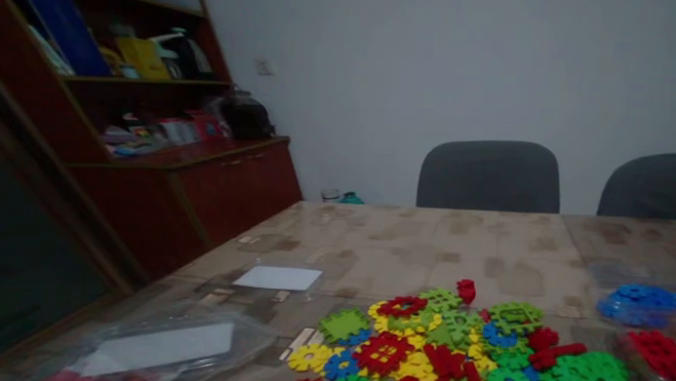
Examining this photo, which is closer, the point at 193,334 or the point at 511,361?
the point at 511,361

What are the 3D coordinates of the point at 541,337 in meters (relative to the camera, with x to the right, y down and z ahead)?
(0.211, 0.207, 0.276)

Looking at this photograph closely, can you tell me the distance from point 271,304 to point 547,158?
801mm

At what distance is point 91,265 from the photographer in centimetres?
172.6

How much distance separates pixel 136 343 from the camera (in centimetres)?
38.5

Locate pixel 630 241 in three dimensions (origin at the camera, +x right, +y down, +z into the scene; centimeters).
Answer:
(53.1, 11.5, 45.9)

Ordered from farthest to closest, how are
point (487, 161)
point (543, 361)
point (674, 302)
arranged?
point (487, 161) → point (674, 302) → point (543, 361)

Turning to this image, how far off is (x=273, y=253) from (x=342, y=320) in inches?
9.97

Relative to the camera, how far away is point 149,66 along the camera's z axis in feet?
5.576

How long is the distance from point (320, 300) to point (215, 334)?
12.2cm

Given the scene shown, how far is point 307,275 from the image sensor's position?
1.709ft

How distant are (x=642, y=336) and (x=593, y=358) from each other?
6.6cm

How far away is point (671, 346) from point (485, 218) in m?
0.445

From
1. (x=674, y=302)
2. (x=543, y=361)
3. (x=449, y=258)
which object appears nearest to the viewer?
(x=543, y=361)

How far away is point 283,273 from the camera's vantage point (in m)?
0.535

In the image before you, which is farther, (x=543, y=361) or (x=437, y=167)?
(x=437, y=167)

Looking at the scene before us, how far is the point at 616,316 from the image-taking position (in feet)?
0.952

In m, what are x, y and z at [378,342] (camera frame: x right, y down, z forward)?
(0.040, 0.217, 0.331)

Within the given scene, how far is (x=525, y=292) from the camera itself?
37.3 cm

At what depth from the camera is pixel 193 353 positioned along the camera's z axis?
371 mm

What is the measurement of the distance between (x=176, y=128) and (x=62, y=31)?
54.5 centimetres

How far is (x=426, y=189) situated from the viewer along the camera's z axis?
3.080 ft

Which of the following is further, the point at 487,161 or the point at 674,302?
the point at 487,161
